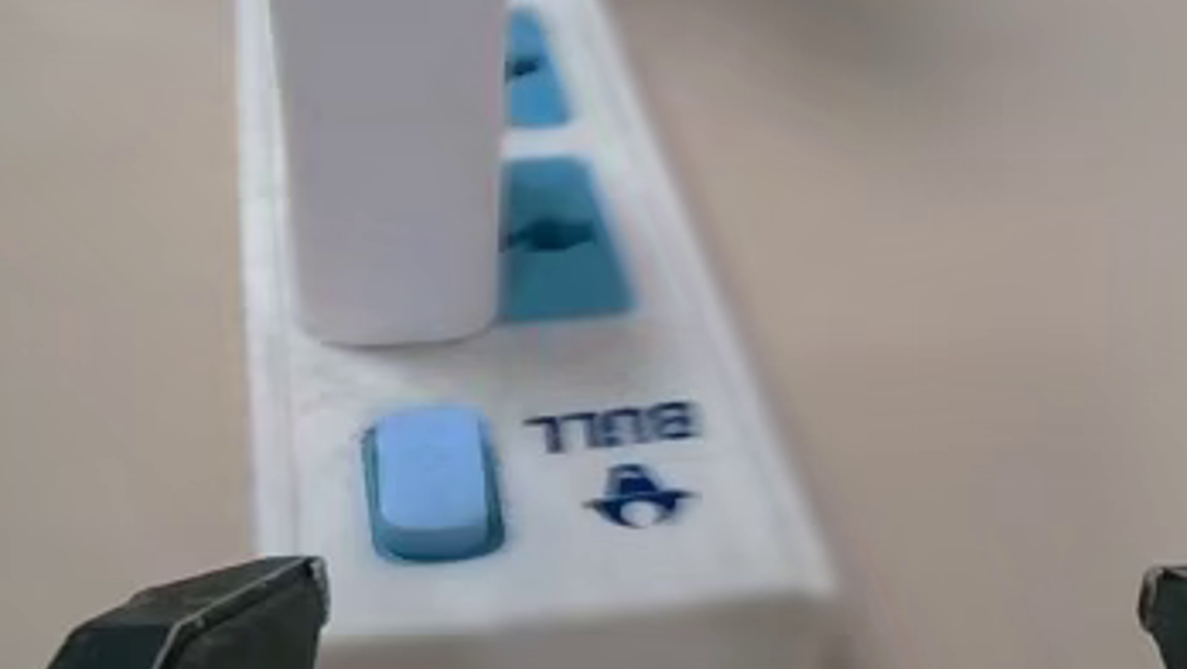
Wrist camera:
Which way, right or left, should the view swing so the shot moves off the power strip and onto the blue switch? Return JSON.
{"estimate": "left"}
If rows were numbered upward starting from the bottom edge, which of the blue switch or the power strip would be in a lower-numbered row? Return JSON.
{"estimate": "the power strip"}
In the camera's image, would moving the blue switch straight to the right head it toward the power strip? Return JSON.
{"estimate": "yes"}
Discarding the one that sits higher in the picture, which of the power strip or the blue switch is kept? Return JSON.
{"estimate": "the power strip"}
